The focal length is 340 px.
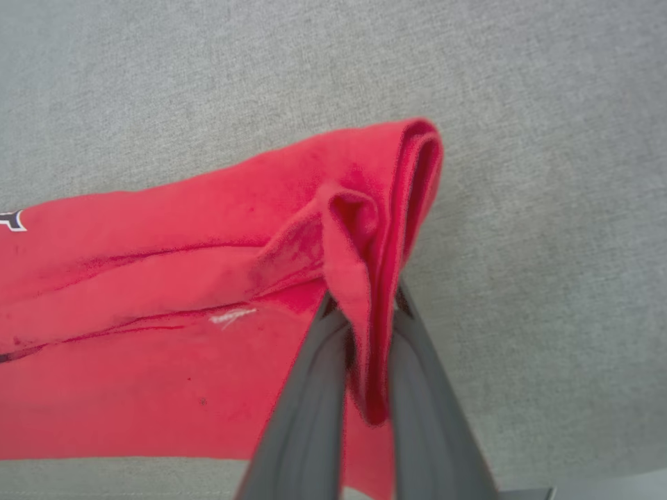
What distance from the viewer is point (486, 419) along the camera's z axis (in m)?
0.133

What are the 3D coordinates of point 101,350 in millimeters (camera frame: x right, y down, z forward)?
(-114, 49, 173)

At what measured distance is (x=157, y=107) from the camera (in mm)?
197

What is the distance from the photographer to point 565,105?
0.132 meters

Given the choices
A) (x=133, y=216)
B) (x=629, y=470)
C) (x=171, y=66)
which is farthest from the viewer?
(x=171, y=66)

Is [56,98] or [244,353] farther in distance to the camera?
[56,98]

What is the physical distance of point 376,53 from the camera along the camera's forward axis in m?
0.161

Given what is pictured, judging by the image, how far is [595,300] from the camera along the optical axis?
0.123 meters

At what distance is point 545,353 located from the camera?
0.127m

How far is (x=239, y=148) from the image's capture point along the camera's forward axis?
17.7 centimetres

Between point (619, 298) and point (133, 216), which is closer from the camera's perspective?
point (619, 298)

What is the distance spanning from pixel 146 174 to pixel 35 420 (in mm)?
147

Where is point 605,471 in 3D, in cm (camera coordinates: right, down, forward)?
(10.7, 8.8, 12.0)

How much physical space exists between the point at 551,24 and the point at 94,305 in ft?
0.814

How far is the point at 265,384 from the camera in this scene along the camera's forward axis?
0.147 meters

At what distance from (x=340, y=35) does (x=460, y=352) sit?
0.163 metres

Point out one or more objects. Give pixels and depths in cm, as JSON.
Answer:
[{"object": "garment", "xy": [128, 278], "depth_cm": 16.3}]

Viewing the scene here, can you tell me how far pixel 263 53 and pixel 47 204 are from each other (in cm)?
14.1
